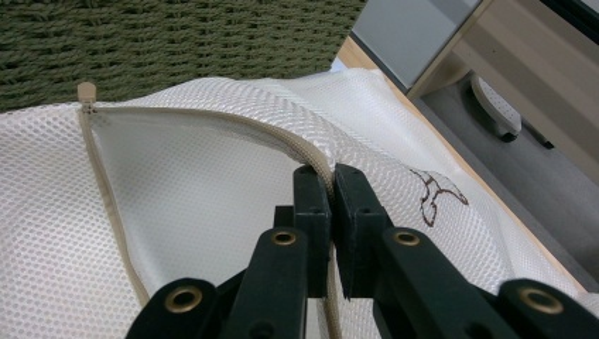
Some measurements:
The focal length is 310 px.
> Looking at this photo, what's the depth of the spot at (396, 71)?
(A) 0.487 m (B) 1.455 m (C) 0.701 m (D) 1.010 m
(B)
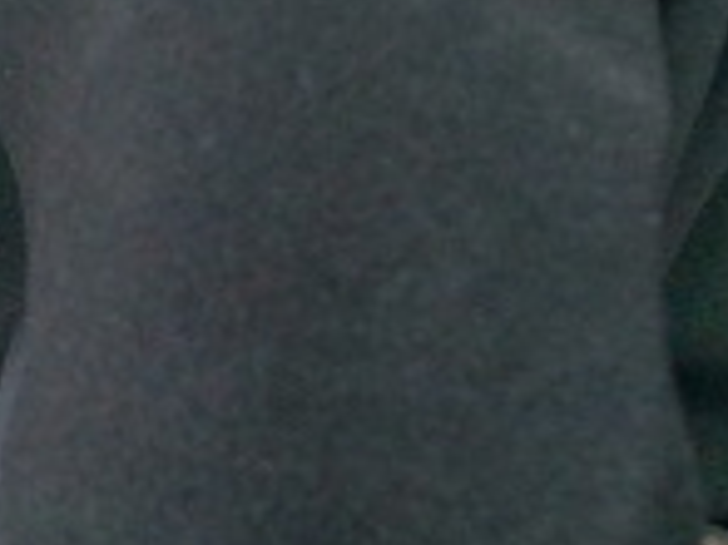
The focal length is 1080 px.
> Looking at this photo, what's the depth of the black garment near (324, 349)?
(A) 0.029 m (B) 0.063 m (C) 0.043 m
(B)
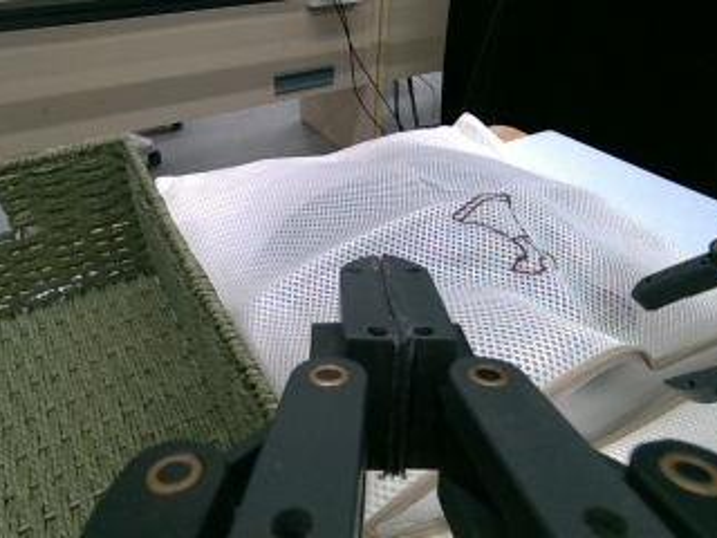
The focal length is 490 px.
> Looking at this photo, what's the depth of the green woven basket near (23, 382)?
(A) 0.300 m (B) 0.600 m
(A)
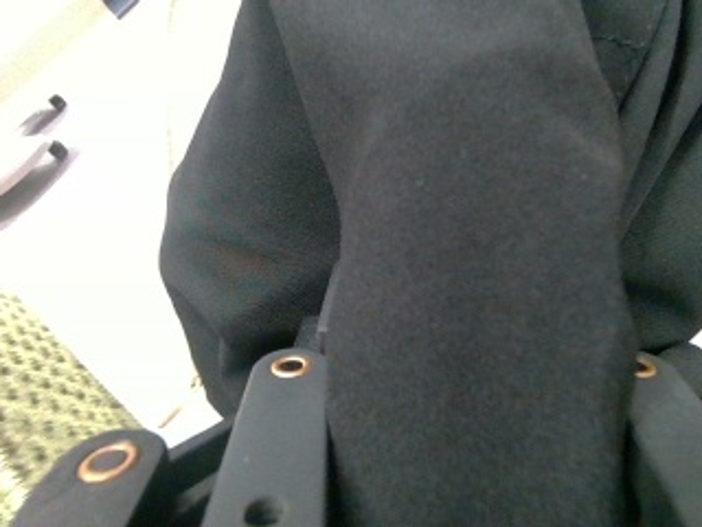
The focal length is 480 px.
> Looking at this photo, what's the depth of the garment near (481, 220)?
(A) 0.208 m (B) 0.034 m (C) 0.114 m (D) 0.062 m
(D)
